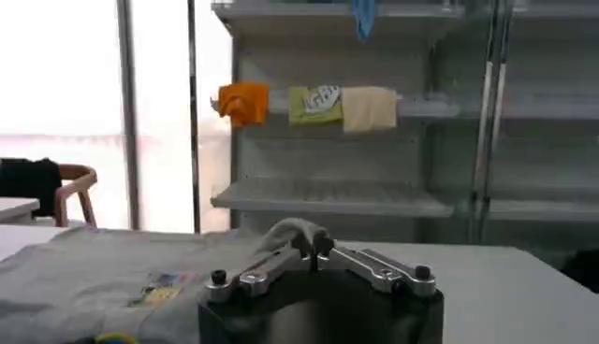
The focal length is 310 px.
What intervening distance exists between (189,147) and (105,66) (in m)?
0.692

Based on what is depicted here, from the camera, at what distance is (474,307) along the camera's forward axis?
1.317 feet

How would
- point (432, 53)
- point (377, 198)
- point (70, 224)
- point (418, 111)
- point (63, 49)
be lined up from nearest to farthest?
point (418, 111), point (377, 198), point (432, 53), point (70, 224), point (63, 49)

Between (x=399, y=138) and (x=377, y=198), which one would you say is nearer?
(x=377, y=198)

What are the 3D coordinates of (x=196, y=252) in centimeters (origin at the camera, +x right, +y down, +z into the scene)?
(-19.0, 13.3, 54.8)

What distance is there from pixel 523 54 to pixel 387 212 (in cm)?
102.7

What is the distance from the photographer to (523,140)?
4.744 ft

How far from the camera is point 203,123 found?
5.705 feet

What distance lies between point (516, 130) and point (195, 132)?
1.420 meters

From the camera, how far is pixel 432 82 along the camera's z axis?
4.616 feet

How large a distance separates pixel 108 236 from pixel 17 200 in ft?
1.635

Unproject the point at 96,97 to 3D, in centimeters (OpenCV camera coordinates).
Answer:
(-123.0, -47.8, 183.0)

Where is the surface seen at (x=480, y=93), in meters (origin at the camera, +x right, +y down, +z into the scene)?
(0.568, -0.268, 0.984)

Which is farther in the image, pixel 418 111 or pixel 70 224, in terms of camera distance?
pixel 70 224

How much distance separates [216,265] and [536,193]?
1460 millimetres

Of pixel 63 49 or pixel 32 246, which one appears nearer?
pixel 32 246

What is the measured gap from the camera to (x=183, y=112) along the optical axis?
1758mm

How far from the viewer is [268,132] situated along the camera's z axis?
4.940ft

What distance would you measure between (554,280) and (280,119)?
1211 mm

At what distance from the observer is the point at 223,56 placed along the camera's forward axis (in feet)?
5.464

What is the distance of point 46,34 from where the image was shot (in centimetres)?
180.1

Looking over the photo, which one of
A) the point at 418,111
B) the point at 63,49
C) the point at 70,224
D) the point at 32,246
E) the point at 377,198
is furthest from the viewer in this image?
the point at 63,49

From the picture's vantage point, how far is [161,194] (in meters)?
1.853
